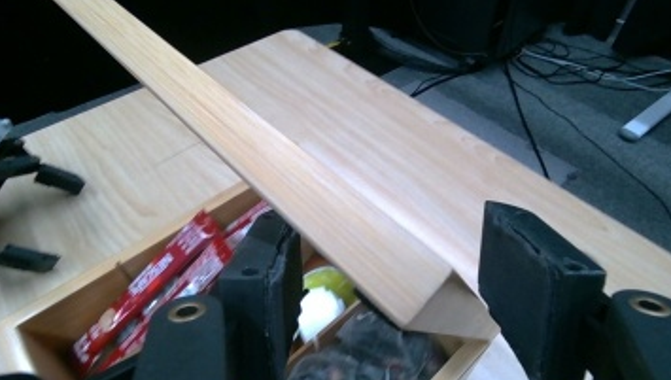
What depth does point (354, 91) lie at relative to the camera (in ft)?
1.830

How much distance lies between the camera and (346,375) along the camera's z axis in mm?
246

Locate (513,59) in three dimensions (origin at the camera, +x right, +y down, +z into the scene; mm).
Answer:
(786, -575, 1786)

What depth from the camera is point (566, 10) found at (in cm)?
189.8

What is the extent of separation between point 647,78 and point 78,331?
2085mm

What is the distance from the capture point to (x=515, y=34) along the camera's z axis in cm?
166.3

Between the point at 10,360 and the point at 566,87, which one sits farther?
the point at 566,87

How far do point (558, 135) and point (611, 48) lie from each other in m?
0.736

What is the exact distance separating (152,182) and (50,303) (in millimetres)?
195

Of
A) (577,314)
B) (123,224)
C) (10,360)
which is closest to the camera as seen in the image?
(577,314)

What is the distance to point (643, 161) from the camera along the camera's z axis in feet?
4.397

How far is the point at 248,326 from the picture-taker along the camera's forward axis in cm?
7.3

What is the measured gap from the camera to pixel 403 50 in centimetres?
175.0

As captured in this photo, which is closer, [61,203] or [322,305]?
[322,305]

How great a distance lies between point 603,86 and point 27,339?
1961 mm

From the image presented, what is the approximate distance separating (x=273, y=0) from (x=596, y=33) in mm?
1507

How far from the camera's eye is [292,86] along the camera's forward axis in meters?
0.570

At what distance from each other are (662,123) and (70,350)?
73.66 inches

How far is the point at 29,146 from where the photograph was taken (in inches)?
19.73

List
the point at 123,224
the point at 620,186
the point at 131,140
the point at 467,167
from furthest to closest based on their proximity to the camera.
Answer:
the point at 620,186 → the point at 131,140 → the point at 467,167 → the point at 123,224

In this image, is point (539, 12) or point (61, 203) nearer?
point (61, 203)

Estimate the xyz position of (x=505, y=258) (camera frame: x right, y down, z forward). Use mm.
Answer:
(37, 15, 86)

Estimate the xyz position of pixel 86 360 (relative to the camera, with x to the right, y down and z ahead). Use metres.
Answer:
(-0.178, 0.122, 0.296)
